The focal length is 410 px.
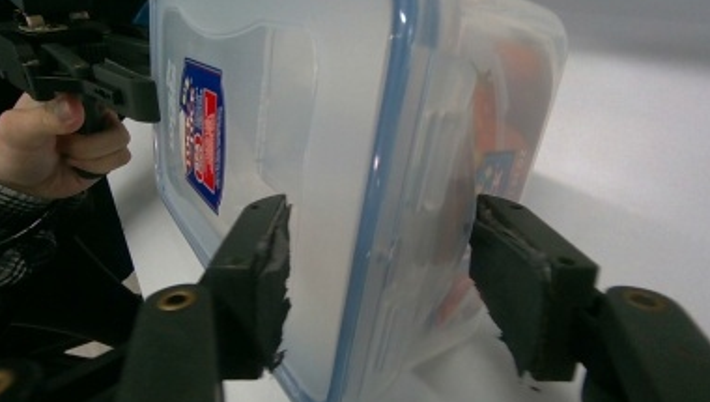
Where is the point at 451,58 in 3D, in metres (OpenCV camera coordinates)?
(0.018, -0.027, 0.076)

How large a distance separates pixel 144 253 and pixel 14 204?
0.098m

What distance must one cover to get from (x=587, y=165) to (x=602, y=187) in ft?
0.037

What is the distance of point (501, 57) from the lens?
0.093 metres

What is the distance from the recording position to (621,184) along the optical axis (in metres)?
0.147

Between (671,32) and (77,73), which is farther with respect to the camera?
(77,73)

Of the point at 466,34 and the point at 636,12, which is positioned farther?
the point at 636,12

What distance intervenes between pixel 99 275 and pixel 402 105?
0.505 metres

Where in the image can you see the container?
(344, 148)

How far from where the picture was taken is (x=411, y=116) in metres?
0.076

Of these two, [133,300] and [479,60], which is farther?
[133,300]

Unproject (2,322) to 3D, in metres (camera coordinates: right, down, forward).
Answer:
(-0.348, 0.120, 0.391)

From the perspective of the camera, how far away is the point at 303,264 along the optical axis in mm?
113

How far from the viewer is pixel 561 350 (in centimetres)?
7.2

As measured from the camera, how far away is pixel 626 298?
0.215 ft

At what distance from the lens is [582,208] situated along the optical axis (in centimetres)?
15.1

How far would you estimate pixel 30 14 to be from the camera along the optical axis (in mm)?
237

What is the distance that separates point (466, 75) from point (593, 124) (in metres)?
0.110
